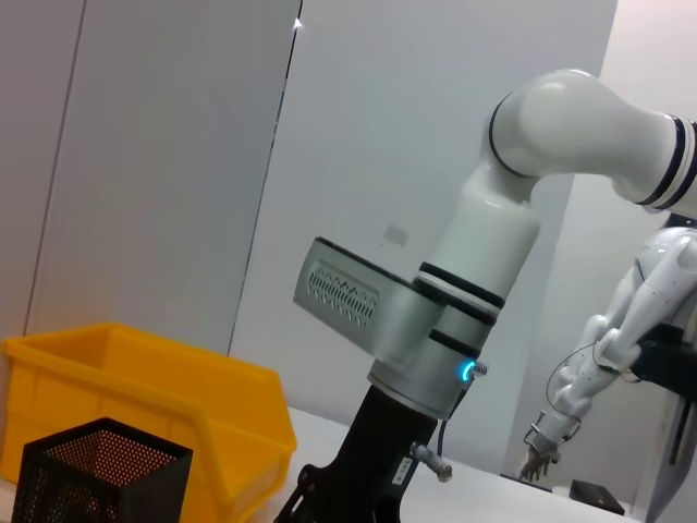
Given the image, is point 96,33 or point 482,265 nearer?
point 482,265

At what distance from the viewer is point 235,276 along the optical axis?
3.000ft

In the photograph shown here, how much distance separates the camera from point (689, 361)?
1876mm

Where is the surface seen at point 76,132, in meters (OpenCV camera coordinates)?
(-0.217, -0.109, 0.551)

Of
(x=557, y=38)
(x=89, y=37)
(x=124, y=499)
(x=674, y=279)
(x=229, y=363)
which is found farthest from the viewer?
(x=674, y=279)

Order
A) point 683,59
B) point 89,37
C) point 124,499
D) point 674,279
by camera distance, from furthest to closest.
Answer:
1. point 683,59
2. point 674,279
3. point 89,37
4. point 124,499

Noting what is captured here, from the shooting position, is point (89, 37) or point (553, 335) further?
point (553, 335)

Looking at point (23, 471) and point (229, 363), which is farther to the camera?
point (229, 363)

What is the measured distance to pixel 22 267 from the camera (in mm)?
530

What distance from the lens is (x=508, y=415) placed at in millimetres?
869

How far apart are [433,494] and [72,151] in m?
0.501

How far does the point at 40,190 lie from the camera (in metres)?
0.529

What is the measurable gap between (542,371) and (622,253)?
0.525m

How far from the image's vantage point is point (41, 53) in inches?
19.56

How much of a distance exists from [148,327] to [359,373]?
0.308 m

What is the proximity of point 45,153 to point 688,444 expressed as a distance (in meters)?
1.919

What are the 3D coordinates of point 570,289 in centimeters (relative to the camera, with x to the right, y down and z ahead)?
(85.9, 9.4, 249.9)

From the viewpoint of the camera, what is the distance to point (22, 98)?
1.604 feet

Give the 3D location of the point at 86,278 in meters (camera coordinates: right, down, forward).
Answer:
(-0.232, 0.013, 0.609)

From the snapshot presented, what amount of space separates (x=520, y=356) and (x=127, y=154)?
0.540 m

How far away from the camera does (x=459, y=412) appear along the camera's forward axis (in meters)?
0.882

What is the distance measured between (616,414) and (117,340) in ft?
7.403

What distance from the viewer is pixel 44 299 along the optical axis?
0.563 meters
